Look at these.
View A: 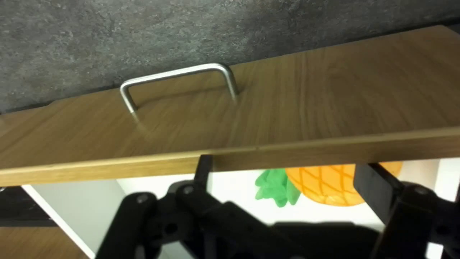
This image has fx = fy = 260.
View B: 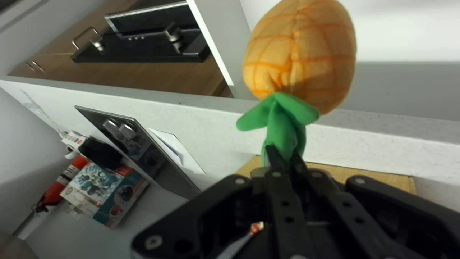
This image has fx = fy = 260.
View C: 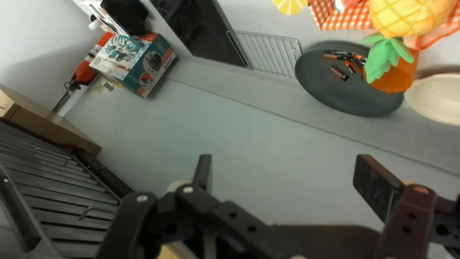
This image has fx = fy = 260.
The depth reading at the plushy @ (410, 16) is 31cm.
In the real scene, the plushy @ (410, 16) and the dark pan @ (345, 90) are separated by 36cm, point to point.
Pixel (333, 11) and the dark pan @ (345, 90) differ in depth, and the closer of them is pixel (333, 11).
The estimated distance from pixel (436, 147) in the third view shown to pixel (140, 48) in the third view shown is 103cm.
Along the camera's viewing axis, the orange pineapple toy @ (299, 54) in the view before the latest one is 14cm out.
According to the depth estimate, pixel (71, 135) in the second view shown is 118cm from the camera.
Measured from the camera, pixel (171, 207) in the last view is 11cm away.
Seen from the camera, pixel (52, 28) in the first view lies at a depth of 105cm.
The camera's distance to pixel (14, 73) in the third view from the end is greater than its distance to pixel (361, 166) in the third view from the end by 108cm.
